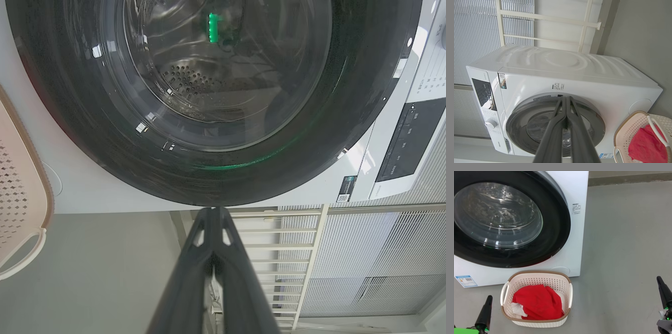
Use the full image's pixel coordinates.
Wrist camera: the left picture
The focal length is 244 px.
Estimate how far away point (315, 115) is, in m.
0.350
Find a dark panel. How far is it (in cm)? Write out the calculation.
Position in the image: (412, 134)
Opposite edges: (392, 179), (427, 100)
Apparent size = sqrt((427 - 392)**2 + (179 - 100)**2) = 86 px
True size ~ 15.2 cm
Depth = focal length * true size / apparent size = 244 * 15.2 / 86 = 43.1 cm
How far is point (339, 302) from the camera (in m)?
2.278
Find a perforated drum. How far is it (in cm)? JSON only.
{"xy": [192, 79], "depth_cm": 38.3}
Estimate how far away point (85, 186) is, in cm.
47.8
